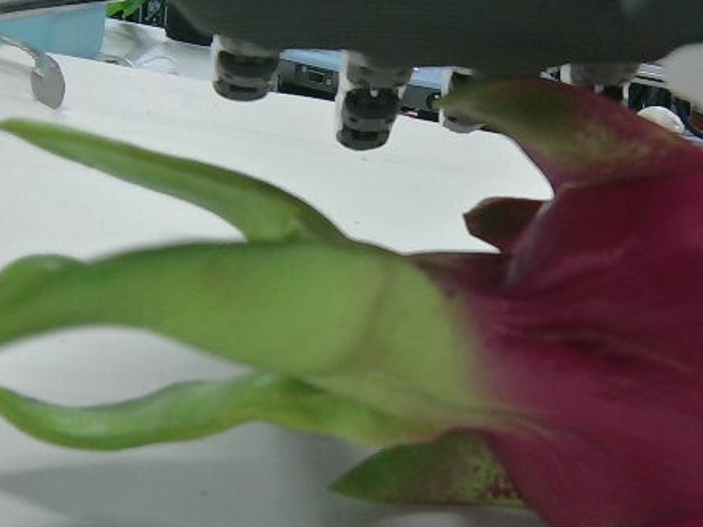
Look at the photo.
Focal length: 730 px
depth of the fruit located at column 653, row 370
9.9 cm

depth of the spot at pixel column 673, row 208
9.7 cm

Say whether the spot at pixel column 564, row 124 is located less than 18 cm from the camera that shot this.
Yes

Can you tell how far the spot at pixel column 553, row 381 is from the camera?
10.6 cm

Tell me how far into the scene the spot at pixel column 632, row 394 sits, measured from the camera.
10.2 cm

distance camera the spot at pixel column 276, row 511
16.8 cm

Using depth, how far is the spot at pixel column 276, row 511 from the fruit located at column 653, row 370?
9.9 cm

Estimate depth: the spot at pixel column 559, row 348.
10.5 cm

